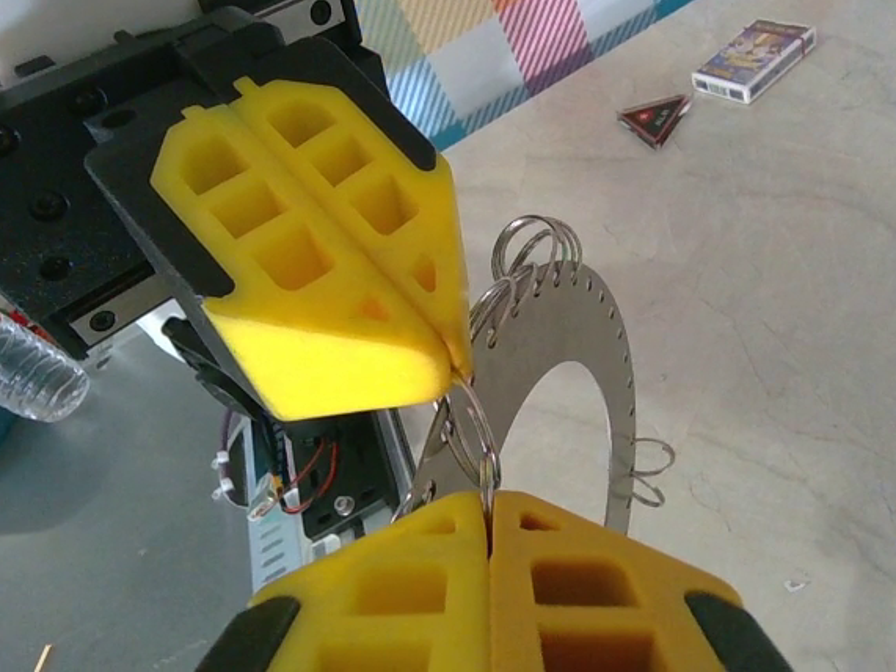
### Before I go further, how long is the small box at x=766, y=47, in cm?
9.2 centimetres

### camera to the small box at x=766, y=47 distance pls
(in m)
0.528 metres

